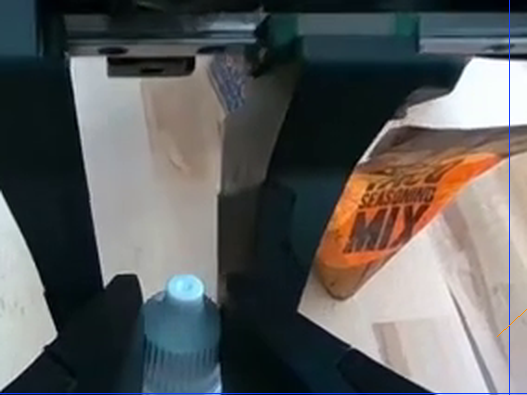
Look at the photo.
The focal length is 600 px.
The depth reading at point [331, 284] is 11.0 inches.
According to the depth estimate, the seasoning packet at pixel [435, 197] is 10.1 inches from the camera.
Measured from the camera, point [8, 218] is 10.2 inches away.
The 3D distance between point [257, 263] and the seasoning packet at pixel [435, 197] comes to 6.1 inches.
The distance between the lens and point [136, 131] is 12.0 inches.
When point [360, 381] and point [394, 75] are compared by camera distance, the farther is point [394, 75].
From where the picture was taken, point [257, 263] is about 4.5 inches away.
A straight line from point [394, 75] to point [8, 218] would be 8.1 inches long.
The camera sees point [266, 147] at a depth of 4.5 inches.
